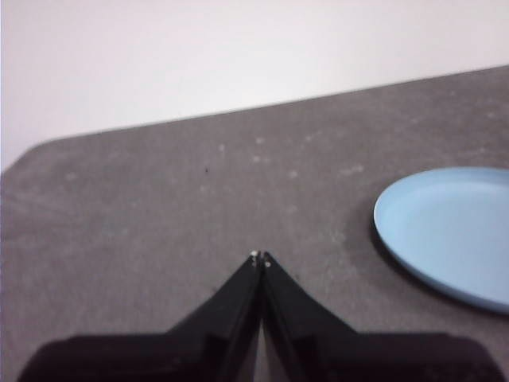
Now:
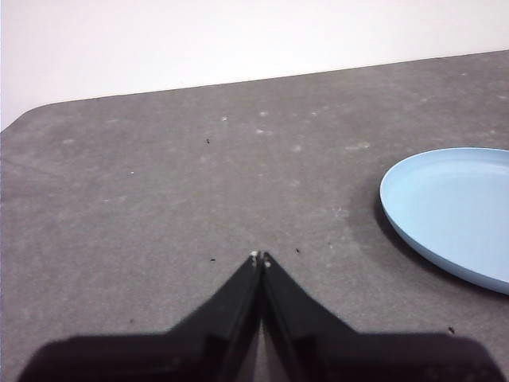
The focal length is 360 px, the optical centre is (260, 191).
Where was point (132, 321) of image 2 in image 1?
hidden
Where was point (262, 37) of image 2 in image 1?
[255, 67]
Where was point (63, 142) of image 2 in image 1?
[66, 178]
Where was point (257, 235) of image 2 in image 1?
hidden
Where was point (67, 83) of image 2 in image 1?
[70, 119]
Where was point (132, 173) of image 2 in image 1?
[134, 205]
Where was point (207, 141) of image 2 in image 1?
[206, 170]
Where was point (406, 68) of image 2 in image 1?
[396, 90]
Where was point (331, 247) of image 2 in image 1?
[329, 271]
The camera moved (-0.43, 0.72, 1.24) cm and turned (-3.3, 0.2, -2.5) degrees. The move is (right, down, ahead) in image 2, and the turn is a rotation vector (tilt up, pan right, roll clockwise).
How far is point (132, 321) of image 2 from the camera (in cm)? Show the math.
In image 1: hidden, so can't triangulate
Depth ≈ 26.1 cm
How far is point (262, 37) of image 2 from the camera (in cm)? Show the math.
In image 1: (255, 67)
Lens distortion: small
With the camera's turn undone = (255, 67) rotated by (3.3, -0.2, 2.5) degrees = (260, 43)
Parallax in y = 43 - 37 = 6 px, too small to triangulate
Depth ≈ 71.7 cm
